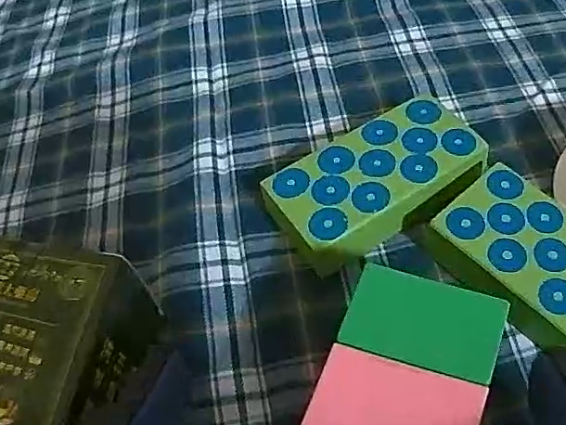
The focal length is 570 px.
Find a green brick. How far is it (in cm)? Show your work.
Location: (405, 318)
Opposite edges: (351, 303), (499, 344)
Span in pixels = sqrt((499 - 351)^2 + (344 - 303)^2) = 154 px
Physical span ≈ 3.1 cm
Distance from the camera = focal length * physical span / span in pixels = 570 * 3.1 / 154 = 11.5 cm
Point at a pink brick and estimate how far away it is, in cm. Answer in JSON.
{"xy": [390, 423], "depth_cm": 9.9}
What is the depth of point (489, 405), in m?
0.129
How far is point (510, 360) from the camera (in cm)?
13.6
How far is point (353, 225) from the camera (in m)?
0.145
